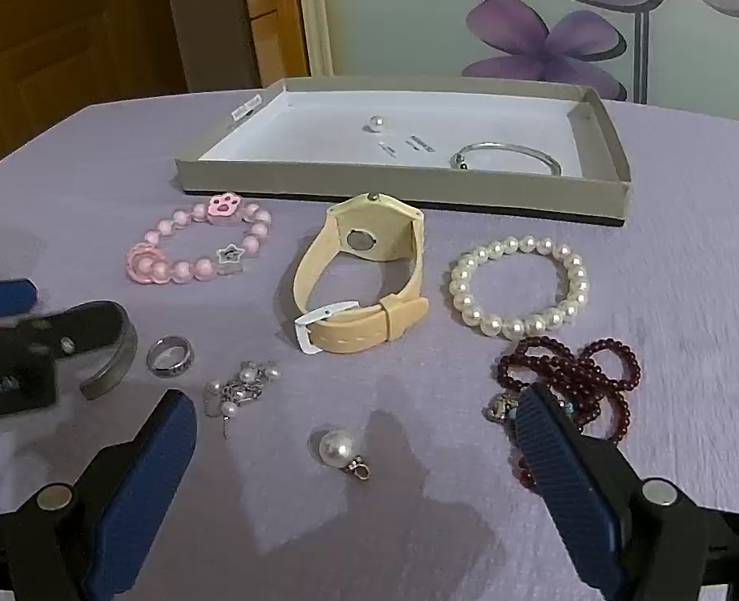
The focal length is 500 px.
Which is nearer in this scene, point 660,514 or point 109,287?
point 660,514

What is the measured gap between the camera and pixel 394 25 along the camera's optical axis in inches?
28.88

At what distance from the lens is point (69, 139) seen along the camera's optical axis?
0.486 meters

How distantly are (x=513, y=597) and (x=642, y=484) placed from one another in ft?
0.245

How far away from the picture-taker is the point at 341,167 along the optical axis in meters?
0.284

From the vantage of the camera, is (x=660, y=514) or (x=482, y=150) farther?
(x=482, y=150)

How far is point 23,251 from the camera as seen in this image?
0.300 metres

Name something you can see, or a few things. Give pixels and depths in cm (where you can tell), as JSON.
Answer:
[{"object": "small pearl stud", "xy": [375, 125], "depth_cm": 37.6}, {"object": "silver bangle", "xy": [508, 158]}, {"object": "white pearl bracelet", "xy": [521, 287]}]

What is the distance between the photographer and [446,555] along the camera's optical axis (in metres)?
0.139

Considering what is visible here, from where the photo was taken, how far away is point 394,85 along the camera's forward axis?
42.5cm

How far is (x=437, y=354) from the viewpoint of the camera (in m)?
0.204

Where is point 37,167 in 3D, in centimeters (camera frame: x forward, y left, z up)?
(43.2, 35.4, 13.6)

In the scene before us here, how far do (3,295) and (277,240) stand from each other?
15.5 cm

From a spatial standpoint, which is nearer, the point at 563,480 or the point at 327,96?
the point at 563,480

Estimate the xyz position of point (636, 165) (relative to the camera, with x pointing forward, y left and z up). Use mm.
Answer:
(316, -195, 95)

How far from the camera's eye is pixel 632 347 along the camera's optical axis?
0.634 ft

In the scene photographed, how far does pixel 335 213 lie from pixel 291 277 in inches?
1.61

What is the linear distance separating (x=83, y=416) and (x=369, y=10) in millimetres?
766
